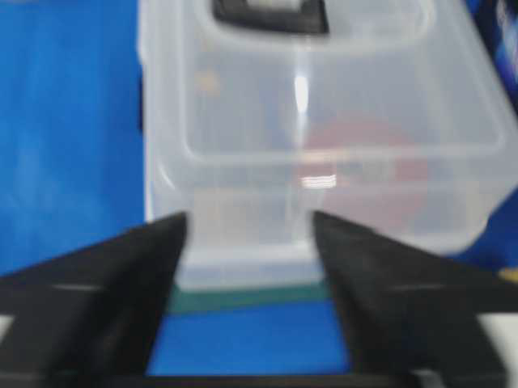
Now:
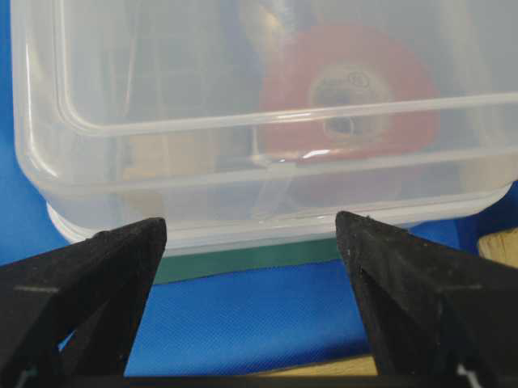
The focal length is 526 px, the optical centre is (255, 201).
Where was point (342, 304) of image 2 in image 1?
hidden
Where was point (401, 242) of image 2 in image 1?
on the gripper
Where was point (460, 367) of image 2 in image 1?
on the gripper
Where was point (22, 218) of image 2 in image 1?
hidden
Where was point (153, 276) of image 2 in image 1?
on the gripper
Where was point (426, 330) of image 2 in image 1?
on the gripper
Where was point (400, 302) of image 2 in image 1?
on the gripper
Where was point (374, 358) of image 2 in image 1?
on the gripper
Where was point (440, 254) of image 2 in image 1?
on the gripper
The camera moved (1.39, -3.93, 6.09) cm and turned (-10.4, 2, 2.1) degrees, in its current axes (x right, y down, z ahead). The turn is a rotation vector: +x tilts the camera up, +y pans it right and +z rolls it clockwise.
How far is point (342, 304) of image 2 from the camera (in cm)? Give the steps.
Same point in image 1: hidden, so can't triangulate
Estimated depth ≈ 28.1 cm
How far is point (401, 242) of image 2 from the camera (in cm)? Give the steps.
Same point in image 1: it moves with the camera, so can't triangulate
Estimated depth ≈ 11.7 cm
